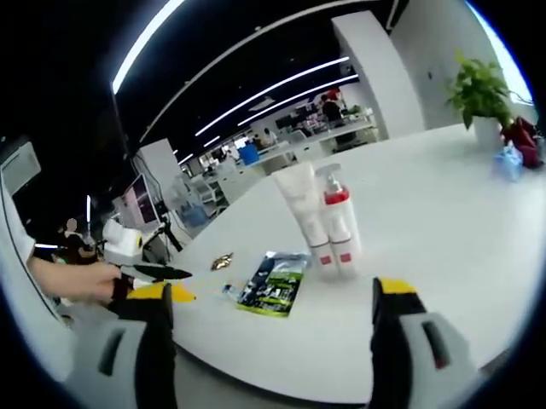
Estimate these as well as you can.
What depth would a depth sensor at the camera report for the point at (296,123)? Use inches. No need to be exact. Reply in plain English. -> I'd say 183 inches.
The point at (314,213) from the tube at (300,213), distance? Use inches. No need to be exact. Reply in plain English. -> approx 1 inch
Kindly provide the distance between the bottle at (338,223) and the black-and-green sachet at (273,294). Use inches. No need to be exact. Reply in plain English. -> That's roughly 7 inches.
